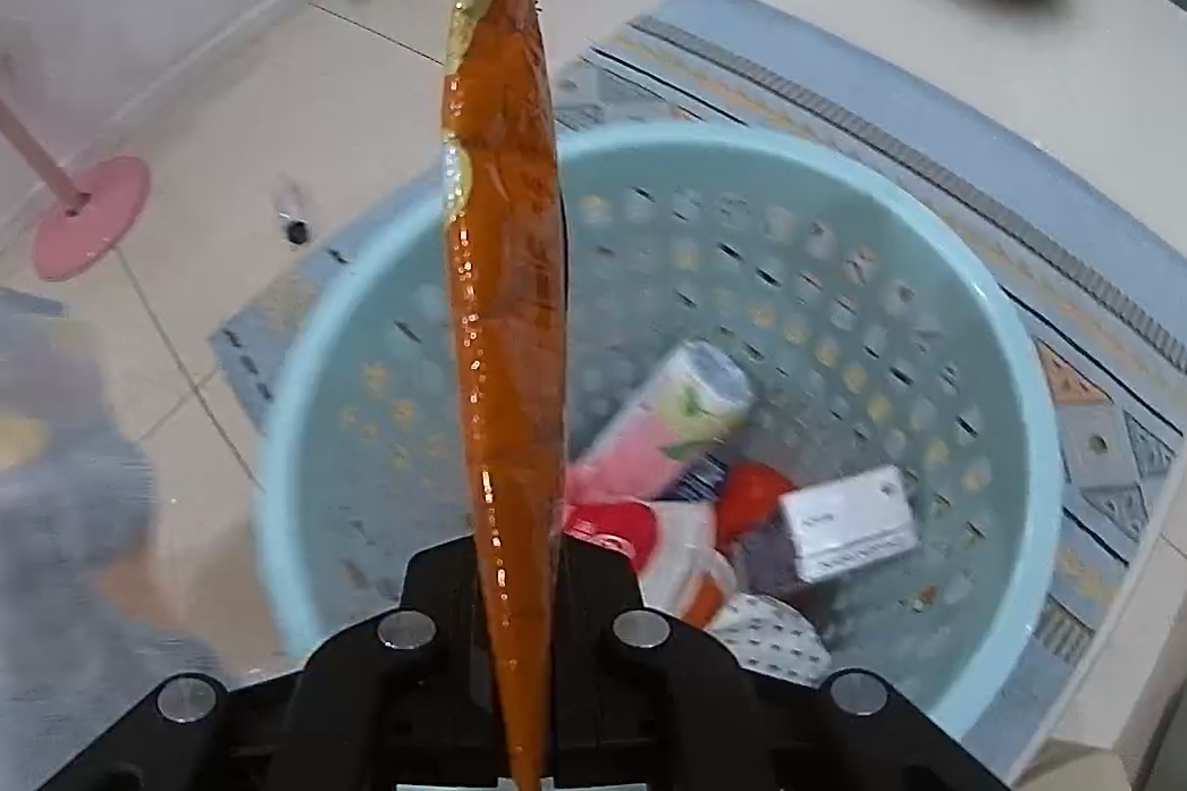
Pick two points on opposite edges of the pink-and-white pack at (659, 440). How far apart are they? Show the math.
True span ≈ 4.8 cm
Edges: (623, 404), (687, 468)
Span in the image = √((687 − 623)² + (468 − 404)²) = 91 px
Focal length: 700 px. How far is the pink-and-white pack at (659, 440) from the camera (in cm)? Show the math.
Depth = focal length × true span / span in the image = 700 × 4.8 / 91 = 36.9 cm
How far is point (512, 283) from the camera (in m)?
0.071
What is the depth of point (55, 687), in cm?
13.8
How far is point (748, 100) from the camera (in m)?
0.622
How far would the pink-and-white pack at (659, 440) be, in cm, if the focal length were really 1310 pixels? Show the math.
Depth = focal length × true span / span in the image = 1310 × 4.8 / 91 = 69.1 cm
